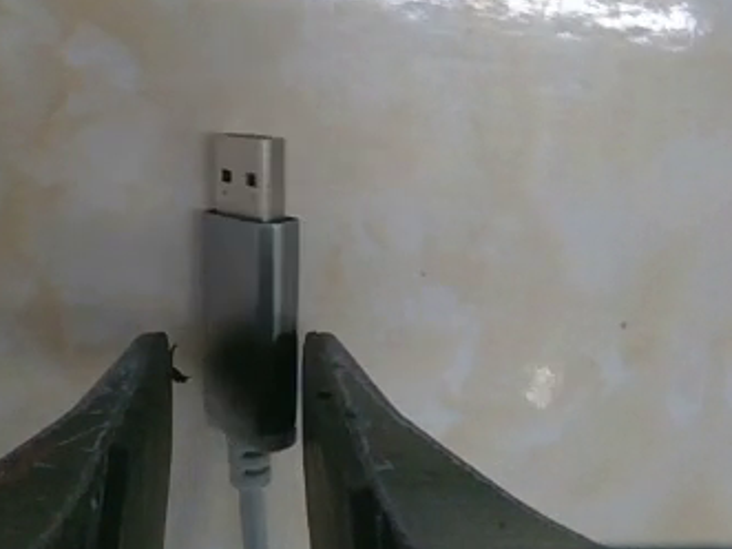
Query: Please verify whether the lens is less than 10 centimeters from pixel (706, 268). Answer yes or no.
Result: no
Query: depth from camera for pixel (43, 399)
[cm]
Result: 15.4 centimeters
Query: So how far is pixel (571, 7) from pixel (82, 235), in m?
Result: 0.085 meters
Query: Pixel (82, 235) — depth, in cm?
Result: 14.9 centimeters
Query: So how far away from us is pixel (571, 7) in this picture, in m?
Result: 0.152 meters
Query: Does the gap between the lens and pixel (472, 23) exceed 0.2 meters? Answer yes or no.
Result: no
